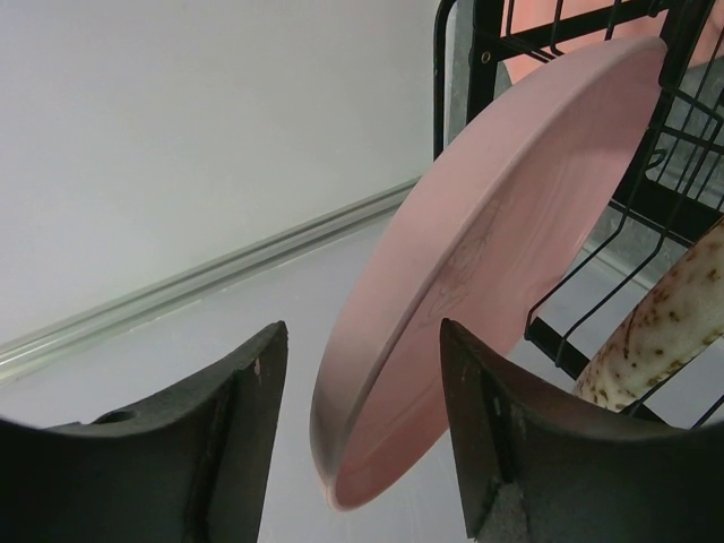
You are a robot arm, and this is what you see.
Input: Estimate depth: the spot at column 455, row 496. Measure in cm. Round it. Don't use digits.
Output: Thirty-eight centimetres.
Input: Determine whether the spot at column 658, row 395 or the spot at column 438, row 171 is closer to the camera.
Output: The spot at column 438, row 171.
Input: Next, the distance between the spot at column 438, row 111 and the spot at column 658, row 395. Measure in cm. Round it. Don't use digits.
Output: Thirty-nine centimetres.
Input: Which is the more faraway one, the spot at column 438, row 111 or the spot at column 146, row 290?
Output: The spot at column 146, row 290.
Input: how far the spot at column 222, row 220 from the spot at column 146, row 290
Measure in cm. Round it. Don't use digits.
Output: Thirteen centimetres.
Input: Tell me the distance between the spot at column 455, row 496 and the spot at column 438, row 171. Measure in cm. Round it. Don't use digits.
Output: Thirty-five centimetres.
